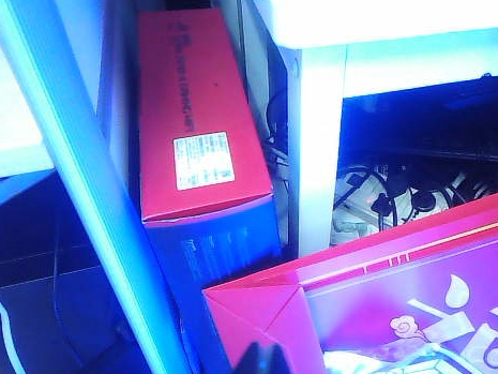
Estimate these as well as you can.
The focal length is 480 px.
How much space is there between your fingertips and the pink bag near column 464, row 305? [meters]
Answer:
0.448 m
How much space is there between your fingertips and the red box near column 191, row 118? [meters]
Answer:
0.417 m
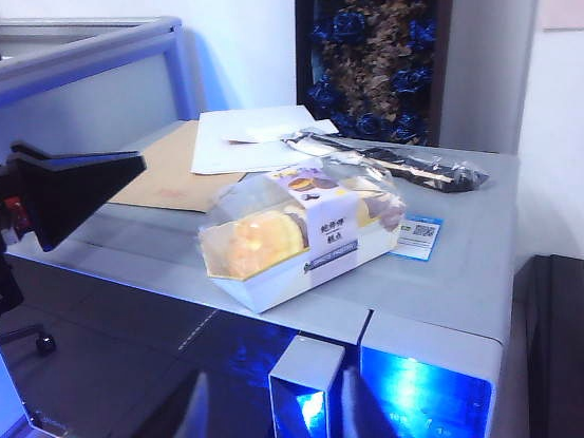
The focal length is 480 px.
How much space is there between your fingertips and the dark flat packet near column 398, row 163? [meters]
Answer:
0.406 m
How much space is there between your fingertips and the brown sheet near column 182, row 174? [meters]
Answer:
0.431 m
